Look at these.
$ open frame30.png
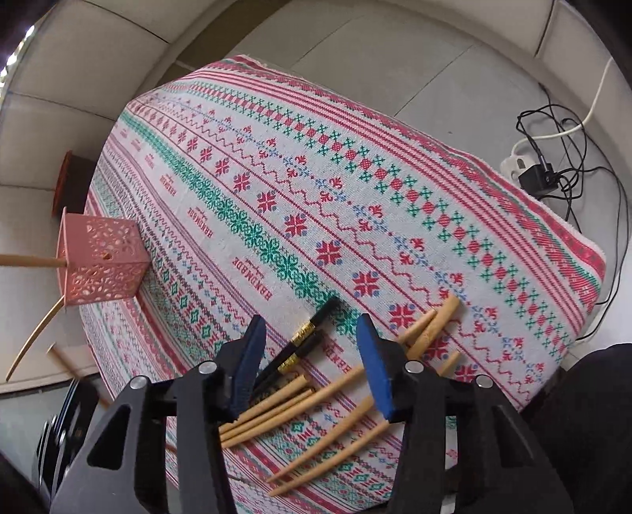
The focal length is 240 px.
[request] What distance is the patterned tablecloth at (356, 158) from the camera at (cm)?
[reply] Roughly 13.7 cm from the viewpoint.
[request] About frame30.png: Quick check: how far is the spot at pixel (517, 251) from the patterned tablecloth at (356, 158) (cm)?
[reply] They're about 11.1 cm apart.
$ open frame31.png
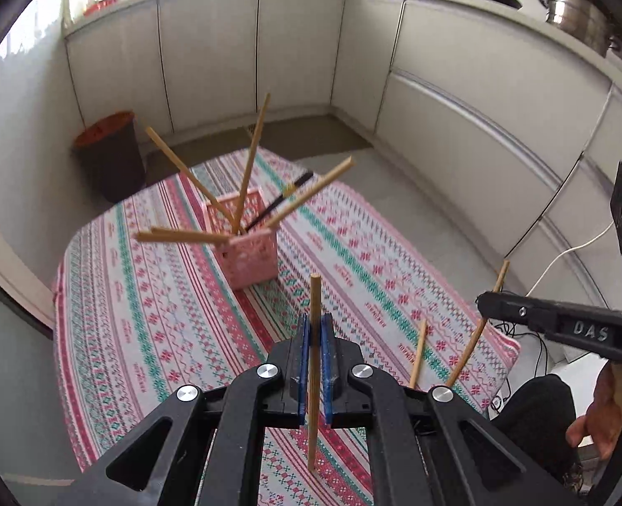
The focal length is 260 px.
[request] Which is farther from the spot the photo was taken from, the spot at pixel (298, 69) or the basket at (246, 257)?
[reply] The spot at pixel (298, 69) lies farther out.
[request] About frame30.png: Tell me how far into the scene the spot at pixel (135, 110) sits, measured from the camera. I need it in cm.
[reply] Around 26.0 cm.
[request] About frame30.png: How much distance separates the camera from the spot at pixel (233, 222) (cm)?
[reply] I'd estimate 17.4 cm.
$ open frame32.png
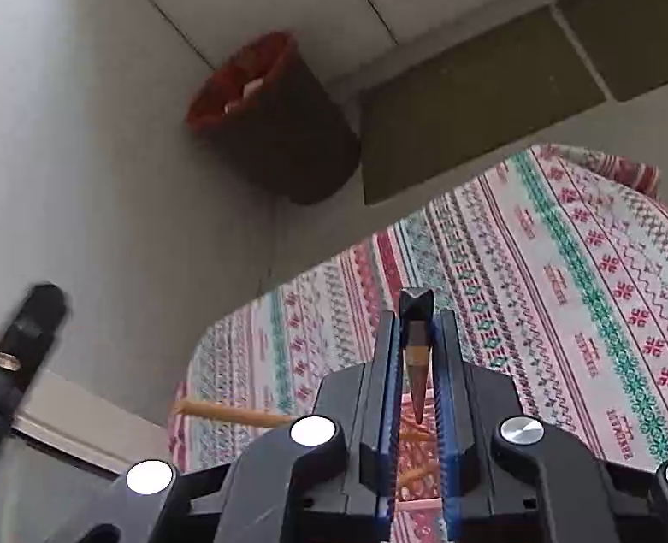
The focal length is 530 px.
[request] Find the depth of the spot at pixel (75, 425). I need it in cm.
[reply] About 50.8 cm from the camera.
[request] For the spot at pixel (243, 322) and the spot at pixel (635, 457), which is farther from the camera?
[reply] The spot at pixel (243, 322) is farther.
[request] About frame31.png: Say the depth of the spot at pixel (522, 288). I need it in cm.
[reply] It's about 58.3 cm away.
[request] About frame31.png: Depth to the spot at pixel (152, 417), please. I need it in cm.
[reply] About 5.2 cm from the camera.
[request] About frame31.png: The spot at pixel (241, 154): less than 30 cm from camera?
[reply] nope
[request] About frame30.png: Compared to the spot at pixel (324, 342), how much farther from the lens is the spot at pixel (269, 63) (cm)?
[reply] Something like 32.4 cm.
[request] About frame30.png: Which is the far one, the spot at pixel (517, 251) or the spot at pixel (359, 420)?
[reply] Farther: the spot at pixel (359, 420)
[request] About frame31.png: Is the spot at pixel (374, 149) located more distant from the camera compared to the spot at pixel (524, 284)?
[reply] yep
